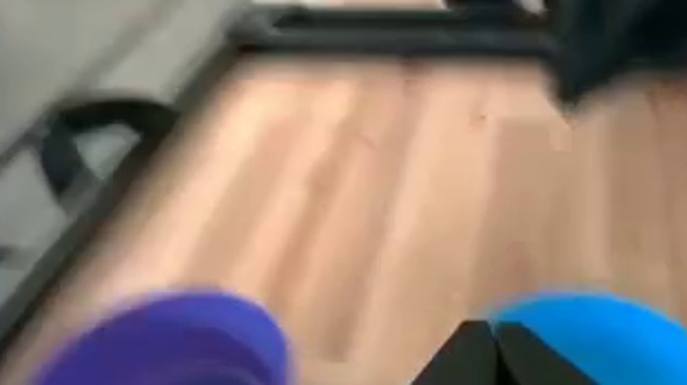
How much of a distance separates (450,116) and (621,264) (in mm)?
203

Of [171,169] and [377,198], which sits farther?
[171,169]

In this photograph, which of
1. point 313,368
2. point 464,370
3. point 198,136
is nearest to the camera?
point 464,370

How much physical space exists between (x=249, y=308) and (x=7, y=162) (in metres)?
2.28

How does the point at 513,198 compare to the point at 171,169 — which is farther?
the point at 171,169

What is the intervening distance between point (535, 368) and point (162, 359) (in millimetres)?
325

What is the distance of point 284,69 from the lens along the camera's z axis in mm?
664

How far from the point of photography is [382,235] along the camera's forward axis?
0.46m

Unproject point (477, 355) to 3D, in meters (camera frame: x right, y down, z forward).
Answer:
(0.017, 0.021, 0.090)

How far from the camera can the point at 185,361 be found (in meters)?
0.38

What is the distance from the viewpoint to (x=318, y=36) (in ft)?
2.21

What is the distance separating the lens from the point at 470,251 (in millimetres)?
436

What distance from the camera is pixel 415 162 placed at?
1.702 ft

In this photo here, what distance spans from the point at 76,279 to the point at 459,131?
0.930 feet

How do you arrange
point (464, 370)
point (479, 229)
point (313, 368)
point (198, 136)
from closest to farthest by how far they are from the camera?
point (464, 370), point (313, 368), point (479, 229), point (198, 136)

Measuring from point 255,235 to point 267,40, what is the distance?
0.26 m

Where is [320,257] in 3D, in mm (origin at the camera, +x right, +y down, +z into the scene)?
(-13, 41, 450)

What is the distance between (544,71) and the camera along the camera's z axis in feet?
1.98

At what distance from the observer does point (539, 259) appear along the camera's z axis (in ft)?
1.38

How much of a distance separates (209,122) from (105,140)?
0.266 feet

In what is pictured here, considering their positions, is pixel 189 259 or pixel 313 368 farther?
pixel 189 259

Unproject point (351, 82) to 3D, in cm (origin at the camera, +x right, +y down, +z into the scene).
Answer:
(0.9, -9.3, 62.7)

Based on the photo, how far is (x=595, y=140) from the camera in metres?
0.51
